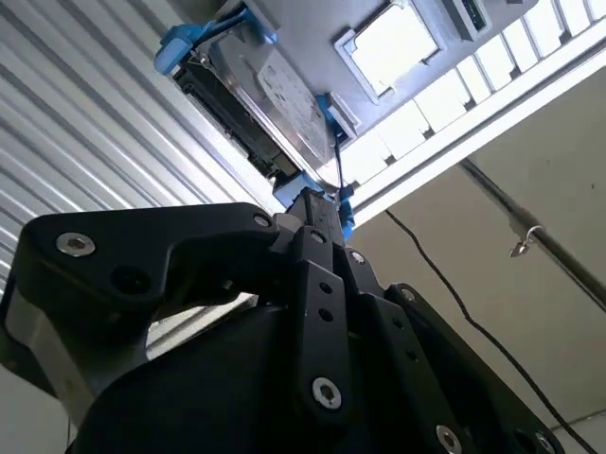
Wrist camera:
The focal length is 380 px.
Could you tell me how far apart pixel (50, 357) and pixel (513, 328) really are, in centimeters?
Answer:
196 cm
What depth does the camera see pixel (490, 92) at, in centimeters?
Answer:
31 cm
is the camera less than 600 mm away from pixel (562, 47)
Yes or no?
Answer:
yes
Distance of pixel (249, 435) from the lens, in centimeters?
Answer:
6 cm
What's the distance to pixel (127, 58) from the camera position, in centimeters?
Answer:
30 cm
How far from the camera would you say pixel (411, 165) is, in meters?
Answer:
0.35 m
